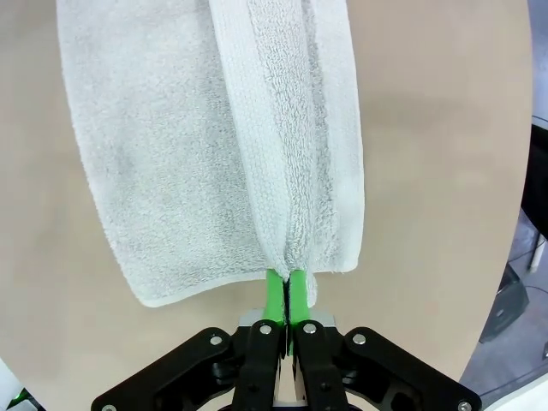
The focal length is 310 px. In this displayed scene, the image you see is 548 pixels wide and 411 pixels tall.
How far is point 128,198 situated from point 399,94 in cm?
16.7

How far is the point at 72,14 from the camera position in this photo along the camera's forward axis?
0.129 m

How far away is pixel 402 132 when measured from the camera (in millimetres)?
169

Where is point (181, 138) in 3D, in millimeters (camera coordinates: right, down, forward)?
(-50, -38, 155)

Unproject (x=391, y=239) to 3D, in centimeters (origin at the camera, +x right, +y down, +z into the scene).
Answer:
(7.8, 1.9, 19.8)

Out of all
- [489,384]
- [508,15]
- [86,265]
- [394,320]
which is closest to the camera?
[508,15]

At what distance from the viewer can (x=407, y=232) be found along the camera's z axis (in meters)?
0.197

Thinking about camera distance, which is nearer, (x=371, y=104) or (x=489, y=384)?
(x=371, y=104)

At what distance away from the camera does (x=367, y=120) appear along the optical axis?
166mm

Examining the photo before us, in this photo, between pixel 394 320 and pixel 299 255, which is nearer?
pixel 299 255

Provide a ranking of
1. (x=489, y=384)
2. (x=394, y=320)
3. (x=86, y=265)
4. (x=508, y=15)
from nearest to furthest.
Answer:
(x=508, y=15)
(x=86, y=265)
(x=394, y=320)
(x=489, y=384)

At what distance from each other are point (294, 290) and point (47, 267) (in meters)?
0.207

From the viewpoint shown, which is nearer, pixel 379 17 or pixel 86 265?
pixel 379 17

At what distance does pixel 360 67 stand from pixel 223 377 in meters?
0.162

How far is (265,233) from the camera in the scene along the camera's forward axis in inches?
5.90

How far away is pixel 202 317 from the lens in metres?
0.221

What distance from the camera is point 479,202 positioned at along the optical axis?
0.624 ft

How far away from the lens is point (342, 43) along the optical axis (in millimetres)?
146

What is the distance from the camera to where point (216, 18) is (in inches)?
5.25

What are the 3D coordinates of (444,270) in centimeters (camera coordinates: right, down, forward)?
(13.1, 4.6, 21.2)

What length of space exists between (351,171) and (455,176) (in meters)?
0.079

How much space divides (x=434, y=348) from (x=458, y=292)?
0.228 feet

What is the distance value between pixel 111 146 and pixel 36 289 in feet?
0.565
